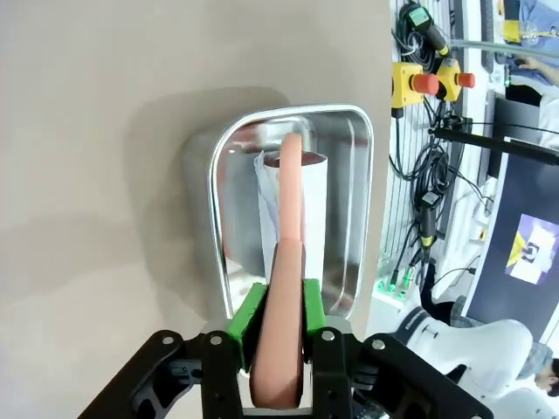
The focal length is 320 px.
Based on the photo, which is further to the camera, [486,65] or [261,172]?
[486,65]

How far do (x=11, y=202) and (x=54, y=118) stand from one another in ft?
0.17

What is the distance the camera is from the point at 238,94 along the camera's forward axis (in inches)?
7.77

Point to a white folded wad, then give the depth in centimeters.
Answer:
[316,201], 20.0 centimeters

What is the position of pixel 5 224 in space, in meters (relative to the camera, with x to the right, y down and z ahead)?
(-0.148, 0.006, 0.126)

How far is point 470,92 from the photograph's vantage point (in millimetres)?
722

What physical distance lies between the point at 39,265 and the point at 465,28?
0.97 metres

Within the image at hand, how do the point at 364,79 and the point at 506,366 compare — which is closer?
the point at 364,79

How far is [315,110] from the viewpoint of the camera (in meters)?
0.17

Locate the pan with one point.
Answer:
(219, 175)

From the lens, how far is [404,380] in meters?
0.09

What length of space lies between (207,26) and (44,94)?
0.10 metres

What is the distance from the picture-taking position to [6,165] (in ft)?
0.39

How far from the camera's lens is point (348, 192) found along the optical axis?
240 millimetres

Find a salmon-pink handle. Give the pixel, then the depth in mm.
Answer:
(290, 210), 172 mm

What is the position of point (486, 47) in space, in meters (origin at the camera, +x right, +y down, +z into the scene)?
(0.526, -0.420, 0.598)

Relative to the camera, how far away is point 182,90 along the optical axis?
0.17 m

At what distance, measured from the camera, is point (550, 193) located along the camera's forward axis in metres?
0.65

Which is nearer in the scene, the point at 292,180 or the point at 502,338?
the point at 292,180

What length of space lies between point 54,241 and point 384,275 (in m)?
0.68
